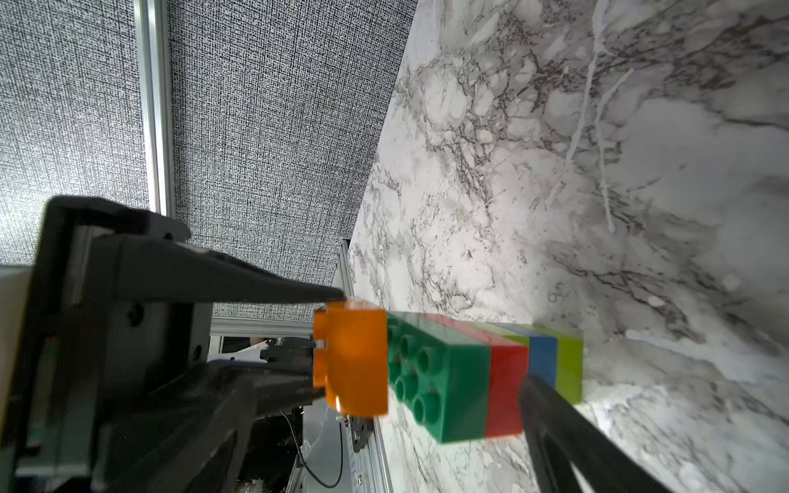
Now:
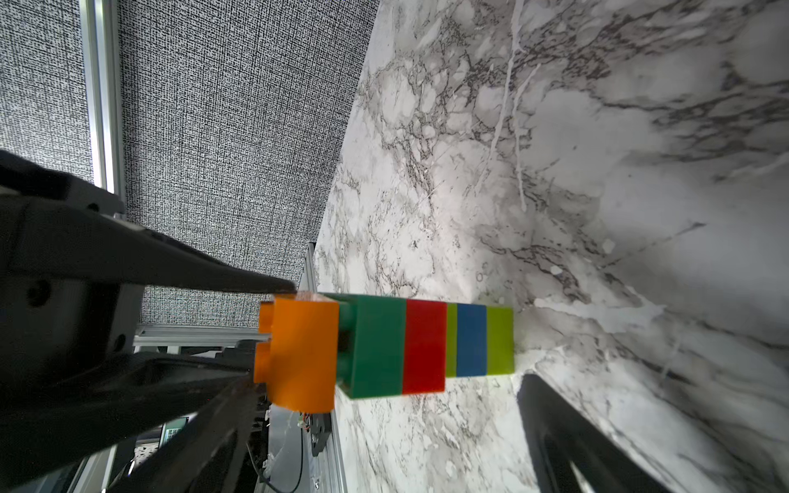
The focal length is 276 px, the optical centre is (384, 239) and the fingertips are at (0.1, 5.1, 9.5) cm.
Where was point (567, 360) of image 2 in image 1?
[672, 402]
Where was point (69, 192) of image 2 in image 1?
[149, 227]
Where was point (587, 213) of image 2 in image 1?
[699, 242]
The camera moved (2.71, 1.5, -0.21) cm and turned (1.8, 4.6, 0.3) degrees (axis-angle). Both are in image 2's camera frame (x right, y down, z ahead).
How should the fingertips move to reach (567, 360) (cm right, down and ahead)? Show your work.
In image 1: (672, 402)
Lens distortion: small
Corrected for the turn = (672, 402) rotated by (-1.8, -4.6, -0.3) degrees = (635, 400)
Disparity in x = 635 − 567 = 68 px
Pixels from centre = 635 − 384 = 251 px
Depth = (focal length × move right − pixels from centre × move ahead) ÷ disparity = (276 × 2.71 − 251 × (-0.21)) ÷ 68 = (747.96 − (-52.71)) ÷ 68 = 800.67 ÷ 68 = 11.8 cm
Right of the camera ≈ 7.9 cm
Down from the camera ≈ 4.9 cm
From the fingertips = (right, down, depth) − fingertips = (7.9, 4.9, 11.8) − (0.1, 5.1, 9.5) = (7.8, -0.2, 2.3) cm
Between the fingers? no
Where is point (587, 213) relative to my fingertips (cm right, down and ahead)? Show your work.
In image 1: (699, 242)
Lens distortion: small
Corrected for the turn = (699, 242) rotated by (-1.8, -4.6, -0.3) degrees = (652, 249)
Disparity in x = 652 − 587 = 65 px
Pixels from centre = 652 − 384 = 268 px
Depth = (focal length × move right − pixels from centre × move ahead) ÷ disparity = (276 × 2.71 − 268 × (-0.21)) ÷ 65 = (747.96 − (-56.28)) ÷ 65 = 804.24 ÷ 65 = 12.4 cm
Right of the camera = (x − centre x) × depth ÷ focal length = (587 − 384) × 12.4 ÷ 276 = 9.1 cm
Down from the camera = (y − centre y) × depth ÷ focal length = (213 − 239) × 12.4 ÷ 276 = -1.2 cm
From the fingertips = (right, down, depth) − fingertips = (9.1, -1.2, 12.4) − (0.1, 5.1, 9.5) = (9.0, -6.3, 2.9) cm
Between the fingers? no
